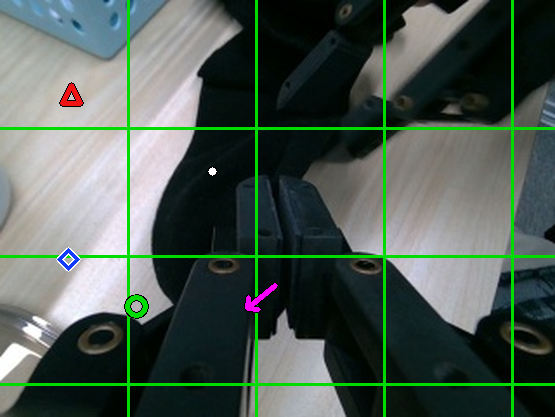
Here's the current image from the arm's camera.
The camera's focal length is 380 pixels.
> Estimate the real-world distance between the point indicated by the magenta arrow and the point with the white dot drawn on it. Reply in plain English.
A string stretched from the point indicated by the magenta arrow to the point with the white dot drawn on it would measure 0.119 m.
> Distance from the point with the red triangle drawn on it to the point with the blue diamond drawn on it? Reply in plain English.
The Euclidean distance from the point with the blue diamond drawn on it to the point with the red triangle drawn on it measures 0.099 m.
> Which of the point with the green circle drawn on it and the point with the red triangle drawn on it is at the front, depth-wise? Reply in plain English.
Between the point with the red triangle drawn on it and the point with the green circle drawn on it, the nearer to the camera turns out to be the point with the green circle drawn on it.
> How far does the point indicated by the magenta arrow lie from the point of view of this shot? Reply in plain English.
The estimated depth of the point indicated by the magenta arrow from the camera is 0.064 m.
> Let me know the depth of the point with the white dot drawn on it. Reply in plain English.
The estimated depth of the point with the white dot drawn on it from the camera is 0.175 m.
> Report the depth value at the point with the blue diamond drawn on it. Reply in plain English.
From where the picture was taken, the point with the blue diamond drawn on it is about 0.171 m away.
